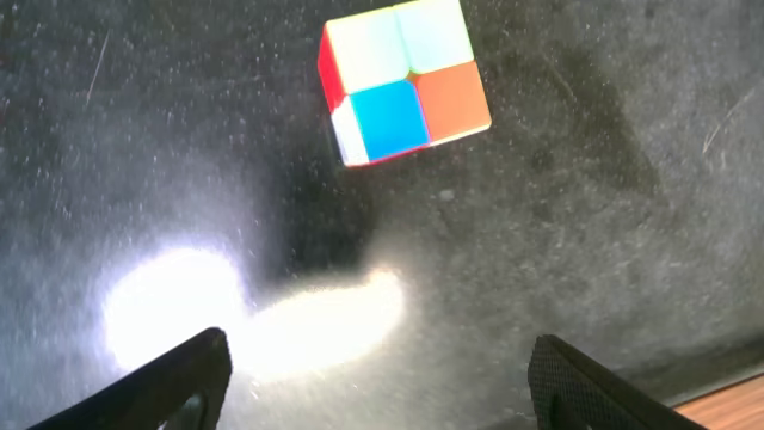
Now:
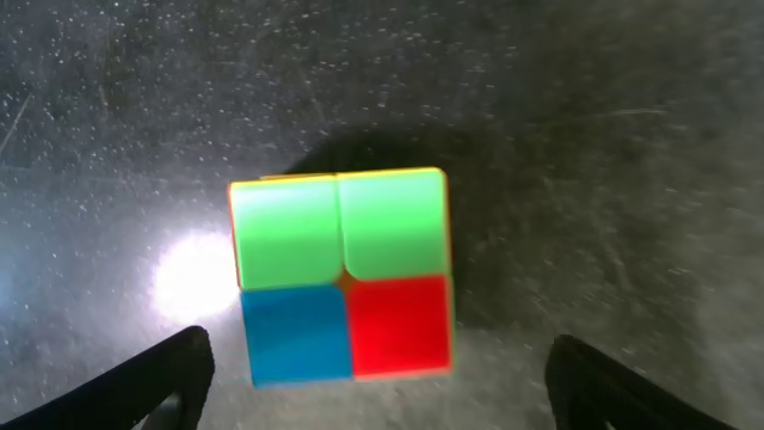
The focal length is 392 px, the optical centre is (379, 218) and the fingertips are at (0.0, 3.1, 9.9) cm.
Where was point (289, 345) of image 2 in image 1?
[386, 127]
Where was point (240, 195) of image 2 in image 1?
[335, 29]
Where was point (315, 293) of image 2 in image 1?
[397, 86]
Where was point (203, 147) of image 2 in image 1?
[257, 49]
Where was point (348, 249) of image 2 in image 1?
[411, 54]
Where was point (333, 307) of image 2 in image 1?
[409, 94]
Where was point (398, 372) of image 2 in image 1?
[457, 133]
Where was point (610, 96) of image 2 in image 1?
out of view
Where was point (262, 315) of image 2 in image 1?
[366, 108]
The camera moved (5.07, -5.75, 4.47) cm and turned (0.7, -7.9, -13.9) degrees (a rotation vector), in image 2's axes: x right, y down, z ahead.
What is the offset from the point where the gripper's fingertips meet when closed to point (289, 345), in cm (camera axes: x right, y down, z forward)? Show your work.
Match in image 1: (386, 127)
Lens distortion: small
Without the rotation = (386, 127) rotated by (-0.7, 7.9, 13.9) degrees = (461, 142)
Parallax in y = 142 − 345 = -203 px
Pixels from centre = 142 − 218 = -76 px
Depth = (focal length × move down − pixels from centre × move ahead) ÷ parallax = (392 × (-5.75) − (-76) × 4.47) ÷ (-203) = (-2254 − (-339.72)) ÷ (-203) = -1914.28 ÷ (-203) = 9.4 cm
Right of the camera = (x − centre x) × depth ÷ focal length = (289 − 379) × 9.4 ÷ 392 = -2.2 cm
Down from the camera = (y − centre y) × depth ÷ focal length = (345 − 218) × 9.4 ÷ 392 = 3.0 cm
Offset = (right, down, depth) − fingertips = (-2.2, 3.0, 9.4) − (0.0, 3.1, 9.9) = (-2.2, -0.1, -0.5) cm
Between the fingers? maybe
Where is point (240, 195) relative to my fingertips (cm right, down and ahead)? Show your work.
Match in image 1: (335, 29)
Lens distortion: small
Without the rotation = (335, 29) rotated by (-0.7, 7.9, 13.9) degrees = (435, 36)
Parallax in x = 435 − 240 = 195 px
Pixels from centre = 435 − 379 = 56 px
Depth = (focal length × move right − pixels from centre × move ahead) ÷ parallax = (392 × 5.07 − 56 × 4.47) ÷ 195 = (1987.44 − 250.32) ÷ 195 = 1737.12 ÷ 195 = 8.9 cm
Right of the camera = (x − centre x) × depth ÷ focal length = (240 − 379) × 8.9 ÷ 392 = -3.2 cm
Down from the camera = (y − centre y) × depth ÷ focal length = (195 − 218) × 8.9 ÷ 392 = -0.5 cm
Offset = (right, down, depth) − fingertips = (-3.2, -0.5, 8.9) − (0.0, 3.1, 9.9) = (-3.2, -3.6, -1.0) cm
Between the fingers? no
